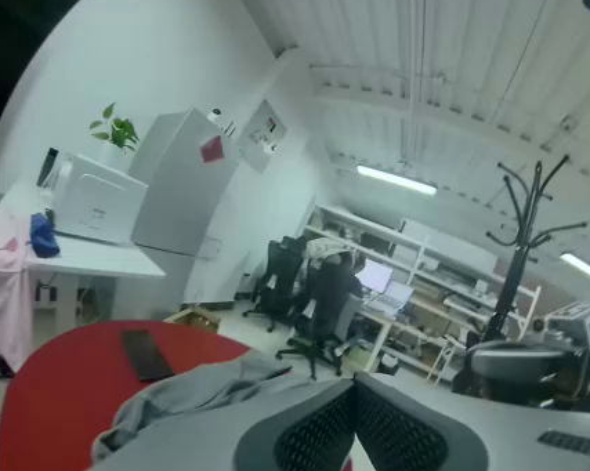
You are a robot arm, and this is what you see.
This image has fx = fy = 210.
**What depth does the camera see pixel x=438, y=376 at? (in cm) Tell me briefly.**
In this image, the depth of pixel x=438, y=376 is roughly 198 cm.

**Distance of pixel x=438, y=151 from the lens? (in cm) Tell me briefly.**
The z-distance from the camera to pixel x=438, y=151 is 216 cm.

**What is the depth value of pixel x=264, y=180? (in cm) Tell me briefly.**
From the viewpoint of this photo, pixel x=264, y=180 is 234 cm away.

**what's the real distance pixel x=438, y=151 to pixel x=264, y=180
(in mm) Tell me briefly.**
distance from pixel x=438, y=151 to pixel x=264, y=180 is roughly 2118 mm

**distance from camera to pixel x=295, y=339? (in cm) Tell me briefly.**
The camera is separated from pixel x=295, y=339 by 204 cm.

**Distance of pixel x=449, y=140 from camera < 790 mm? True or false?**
false

